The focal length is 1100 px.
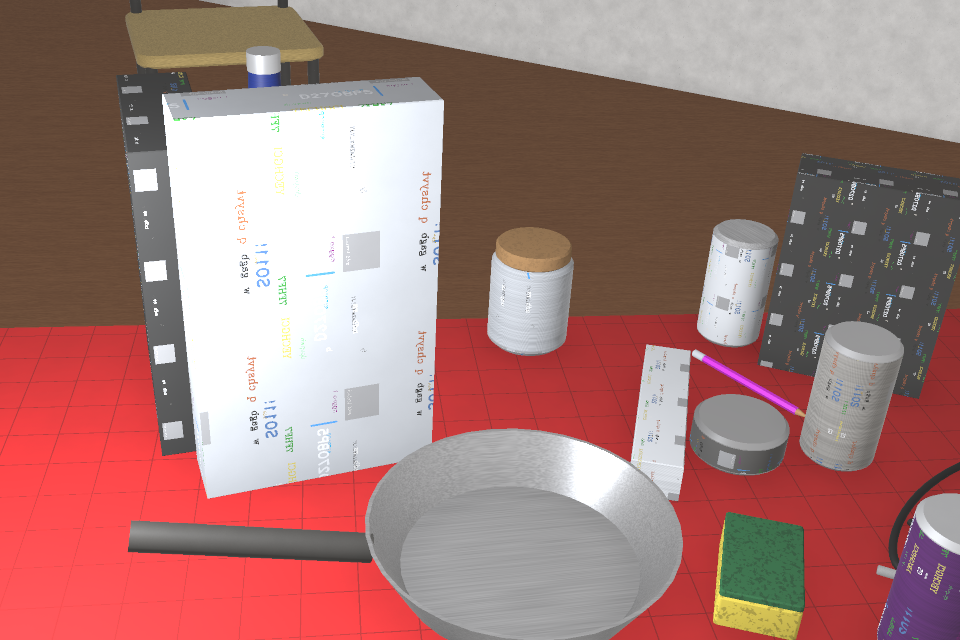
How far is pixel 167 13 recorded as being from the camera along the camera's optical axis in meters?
2.839

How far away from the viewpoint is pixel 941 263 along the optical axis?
40.15 inches

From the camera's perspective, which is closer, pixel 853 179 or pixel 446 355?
pixel 853 179

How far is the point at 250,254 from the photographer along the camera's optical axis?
0.809 meters

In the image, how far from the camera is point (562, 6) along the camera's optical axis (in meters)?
4.042

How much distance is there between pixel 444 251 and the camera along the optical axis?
2757mm

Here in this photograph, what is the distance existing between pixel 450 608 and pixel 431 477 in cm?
13.0

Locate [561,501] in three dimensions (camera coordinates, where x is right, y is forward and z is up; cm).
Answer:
(6.8, 91.8, -15.2)

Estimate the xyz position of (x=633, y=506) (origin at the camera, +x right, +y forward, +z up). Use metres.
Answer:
(0.124, 0.886, -0.151)

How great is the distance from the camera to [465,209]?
2.985 meters

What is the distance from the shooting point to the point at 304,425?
90.2cm

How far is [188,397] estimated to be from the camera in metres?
0.928

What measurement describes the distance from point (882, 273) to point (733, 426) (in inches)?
8.74

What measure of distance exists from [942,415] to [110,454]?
779mm

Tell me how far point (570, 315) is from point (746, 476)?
1.547m

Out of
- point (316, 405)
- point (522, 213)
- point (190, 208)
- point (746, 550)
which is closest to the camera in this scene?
point (190, 208)

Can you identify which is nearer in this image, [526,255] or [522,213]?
[526,255]
